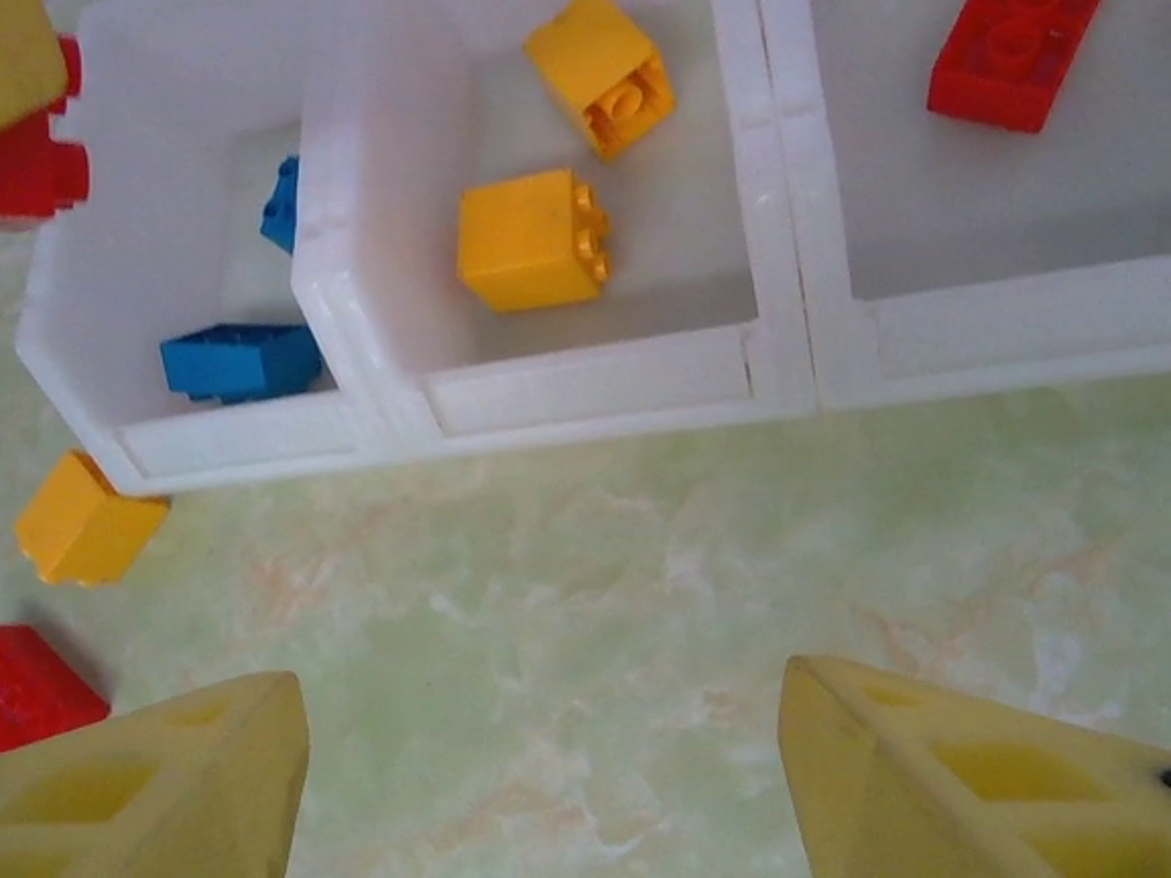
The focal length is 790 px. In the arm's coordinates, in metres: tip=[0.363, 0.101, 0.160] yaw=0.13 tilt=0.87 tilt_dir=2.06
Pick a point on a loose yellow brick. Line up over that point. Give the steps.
Loose yellow brick: at (88, 519)
Going straight down, the gripper lands at: (742, 690)
Gap right in the image ≈ -0.223 m
Gap up in the image ≈ 0.062 m
Image right, in the arm's axes = (cos(yaw), sin(yaw)) = (cos(0.13), sin(0.13)) = (0.992, 0.130)
Image up, in the arm's axes = (-sin(yaw), cos(yaw)) = (-0.130, 0.992)
Move = gap right × image right + gap up × image up = -0.223 × (0.992, 0.130) + 0.062 × (-0.130, 0.992) = (-0.229, 0.033) m
New position = tip + move = (0.363, 0.101) + (-0.229, 0.033) = (0.134, 0.134) m
Length of the move = √((-0.229)² + 0.033²) = 0.231 m
Lined up already (within 0.02 m)? 0.231 ≥ 0.02, so no
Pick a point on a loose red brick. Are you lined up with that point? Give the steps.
Loose red brick: at (17, 685)
Going straight down, the gripper lands at: (742, 690)
Gap right in the image ≈ -0.261 m
Gap up in the image ≈ 0.005 m
Image right, in the arm's axes = (cos(yaw), sin(yaw)) = (cos(0.13), sin(0.13)) = (0.992, 0.130)
Image up, in the arm's axes = (-sin(yaw), cos(yaw)) = (-0.130, 0.992)
Move = gap right × image right + gap up × image up = -0.261 × (0.992, 0.130) + 0.005 × (-0.130, 0.992) = (-0.260, -0.029) m
New position = tip + move = (0.363, 0.101) + (-0.260, -0.029) = (0.103, 0.072) m
Length of the move = √((-0.260)² + (-0.029)²) = 0.262 m
Lined up (within 0.02 m)? 0.262 ≥ 0.02, so no
